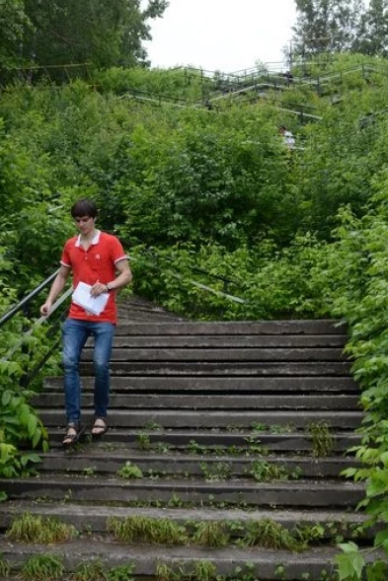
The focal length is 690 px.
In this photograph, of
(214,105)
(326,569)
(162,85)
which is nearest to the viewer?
(326,569)

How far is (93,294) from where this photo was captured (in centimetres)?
520

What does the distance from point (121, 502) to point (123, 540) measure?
44 centimetres

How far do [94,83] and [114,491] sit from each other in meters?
25.5

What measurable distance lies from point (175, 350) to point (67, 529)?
2.55m

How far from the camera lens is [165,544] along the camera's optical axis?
13.9 ft

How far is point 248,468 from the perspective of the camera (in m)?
4.92

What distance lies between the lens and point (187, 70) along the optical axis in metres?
31.3

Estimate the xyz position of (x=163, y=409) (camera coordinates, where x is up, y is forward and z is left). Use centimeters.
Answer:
(-100, 586, 25)

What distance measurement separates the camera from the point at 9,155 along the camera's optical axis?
1064cm

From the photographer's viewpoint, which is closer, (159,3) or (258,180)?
(258,180)

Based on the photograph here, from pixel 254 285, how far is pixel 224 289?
1.65 feet

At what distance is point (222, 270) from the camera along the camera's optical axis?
10577mm

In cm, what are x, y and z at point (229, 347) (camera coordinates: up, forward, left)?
(-56, 678, -35)

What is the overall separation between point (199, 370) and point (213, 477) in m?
1.64

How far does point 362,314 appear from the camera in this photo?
6092mm

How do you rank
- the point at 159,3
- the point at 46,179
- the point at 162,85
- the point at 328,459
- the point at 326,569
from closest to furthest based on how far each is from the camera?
the point at 326,569 < the point at 328,459 < the point at 46,179 < the point at 162,85 < the point at 159,3

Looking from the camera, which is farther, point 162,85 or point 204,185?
point 162,85

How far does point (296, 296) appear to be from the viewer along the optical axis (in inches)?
368

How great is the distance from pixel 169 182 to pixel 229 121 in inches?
123

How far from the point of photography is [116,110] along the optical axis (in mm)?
20112

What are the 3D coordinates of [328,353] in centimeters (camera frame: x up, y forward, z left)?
(-58, 639, -124)

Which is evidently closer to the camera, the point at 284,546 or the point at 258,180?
the point at 284,546
